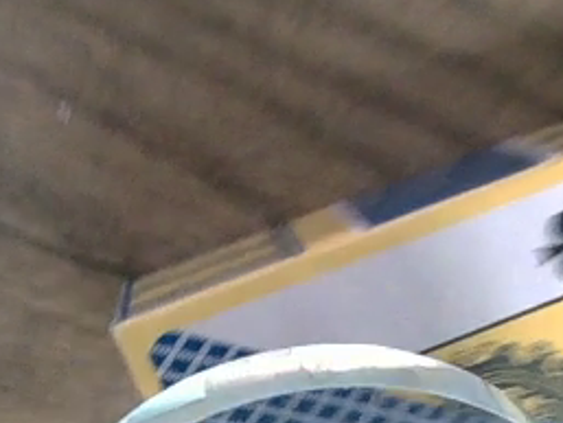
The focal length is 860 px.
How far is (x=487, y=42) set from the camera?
0.411ft

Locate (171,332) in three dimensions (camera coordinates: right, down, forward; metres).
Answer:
(-0.014, 0.015, 0.106)

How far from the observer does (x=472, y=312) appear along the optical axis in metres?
0.110

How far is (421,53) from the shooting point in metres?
0.124

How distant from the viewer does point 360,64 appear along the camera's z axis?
12.4 cm

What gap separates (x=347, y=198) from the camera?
0.126 metres

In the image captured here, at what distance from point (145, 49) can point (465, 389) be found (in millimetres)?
63

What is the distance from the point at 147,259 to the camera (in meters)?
0.124

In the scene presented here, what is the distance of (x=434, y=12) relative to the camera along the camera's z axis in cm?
12.4

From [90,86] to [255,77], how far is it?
0.022m

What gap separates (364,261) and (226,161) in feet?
0.090

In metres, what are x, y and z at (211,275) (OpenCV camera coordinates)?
(-0.009, 0.008, 0.111)

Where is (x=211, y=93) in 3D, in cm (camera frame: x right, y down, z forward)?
(-1.0, -1.6, 12.2)

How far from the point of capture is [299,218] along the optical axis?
0.407 ft

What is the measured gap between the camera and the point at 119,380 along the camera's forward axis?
12.6 cm
